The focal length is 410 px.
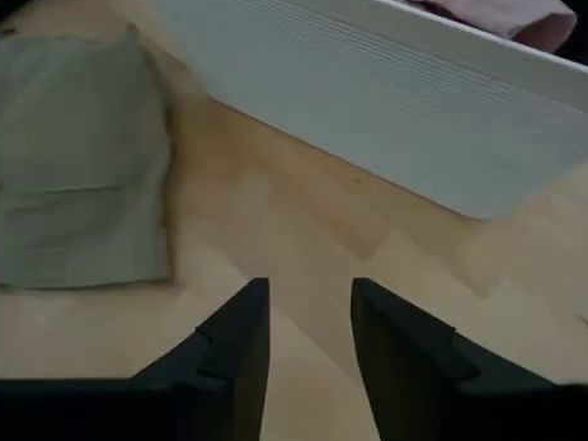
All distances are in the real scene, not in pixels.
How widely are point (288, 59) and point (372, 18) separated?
9.3cm

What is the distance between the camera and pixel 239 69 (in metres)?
0.357

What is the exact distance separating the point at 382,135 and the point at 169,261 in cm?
23.0

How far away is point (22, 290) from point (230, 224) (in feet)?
0.719

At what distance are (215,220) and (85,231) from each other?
0.121m

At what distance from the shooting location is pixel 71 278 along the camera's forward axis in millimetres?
377

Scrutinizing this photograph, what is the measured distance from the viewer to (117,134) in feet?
1.194

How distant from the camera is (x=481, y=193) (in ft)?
1.124

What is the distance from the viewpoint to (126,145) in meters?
0.371

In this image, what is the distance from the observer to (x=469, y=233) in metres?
0.395

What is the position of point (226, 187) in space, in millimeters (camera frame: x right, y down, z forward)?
(-70, -34, 422)

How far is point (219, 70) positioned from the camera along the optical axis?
0.380m

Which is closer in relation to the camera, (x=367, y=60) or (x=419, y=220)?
(x=367, y=60)

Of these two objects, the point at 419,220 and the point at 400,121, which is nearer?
the point at 400,121

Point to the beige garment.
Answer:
[28,156]

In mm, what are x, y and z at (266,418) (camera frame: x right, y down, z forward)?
(-24, 169, 348)

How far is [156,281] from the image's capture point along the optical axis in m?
0.392

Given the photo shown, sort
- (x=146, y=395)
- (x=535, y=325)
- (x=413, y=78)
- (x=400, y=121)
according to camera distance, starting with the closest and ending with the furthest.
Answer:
1. (x=146, y=395)
2. (x=413, y=78)
3. (x=400, y=121)
4. (x=535, y=325)
